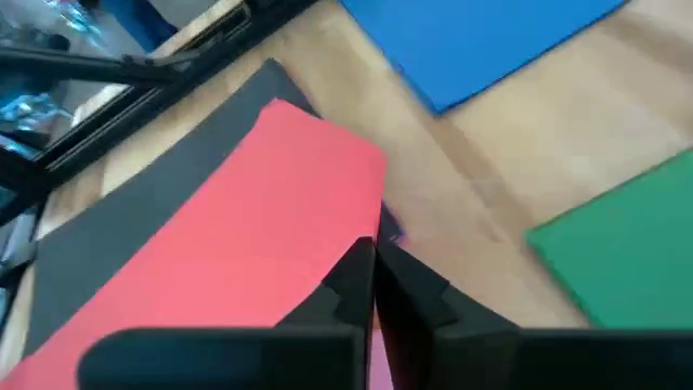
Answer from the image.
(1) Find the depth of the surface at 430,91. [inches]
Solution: 9.1
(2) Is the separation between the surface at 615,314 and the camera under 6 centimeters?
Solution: no
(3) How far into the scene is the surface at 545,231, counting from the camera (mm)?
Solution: 158
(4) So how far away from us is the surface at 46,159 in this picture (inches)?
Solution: 16.7
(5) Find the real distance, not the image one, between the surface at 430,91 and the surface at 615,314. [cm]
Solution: 15.8
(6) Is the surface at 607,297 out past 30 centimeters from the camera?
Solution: no
